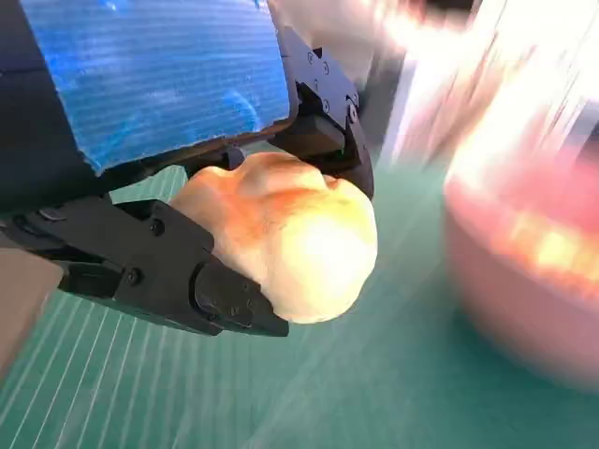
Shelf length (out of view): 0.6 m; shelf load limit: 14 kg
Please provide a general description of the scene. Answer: A black gripper with a blue panel on top holds a rounded, golden-brown and cream item resembling a bread bun above a green, ridged surface. A pink, rounded container is visible on the right, blurred by motion. The background is bright and heavily blurred.
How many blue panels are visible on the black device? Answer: One blue panel
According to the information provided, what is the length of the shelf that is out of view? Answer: The length of the shelf is 0.6 m.
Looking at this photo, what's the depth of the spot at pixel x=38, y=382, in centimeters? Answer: About 20.0 cm.
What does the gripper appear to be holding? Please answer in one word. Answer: Bun
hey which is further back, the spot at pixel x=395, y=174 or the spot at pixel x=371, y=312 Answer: The spot at pixel x=395, y=174, by depth.
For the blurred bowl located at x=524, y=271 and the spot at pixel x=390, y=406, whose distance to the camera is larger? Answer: the spot at pixel x=390, y=406
